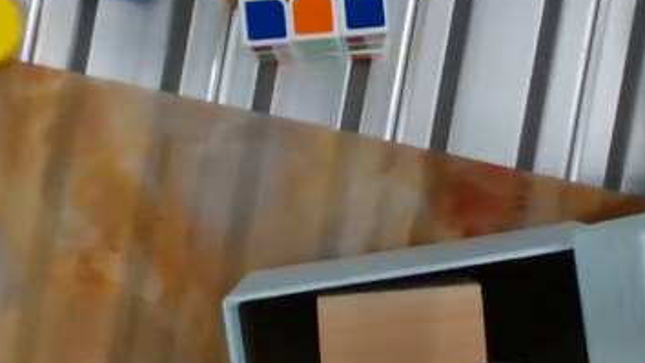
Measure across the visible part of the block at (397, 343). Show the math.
Actual span ~ 5.9 cm
Opposite edges: (321, 350), (484, 336)
Apparent span = sqrt((484 - 321)**2 + (350 - 336)**2) = 164 px
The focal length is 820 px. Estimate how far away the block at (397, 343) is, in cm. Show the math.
Depth = focal length * actual span / apparent span = 820 * 5.9 / 164 = 29.5 cm
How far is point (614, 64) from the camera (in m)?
0.366
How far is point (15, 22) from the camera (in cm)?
34.5
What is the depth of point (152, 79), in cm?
35.4
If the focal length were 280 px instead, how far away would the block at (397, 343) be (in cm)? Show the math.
Depth = focal length * actual span / apparent span = 280 * 5.9 / 164 = 10.1 cm
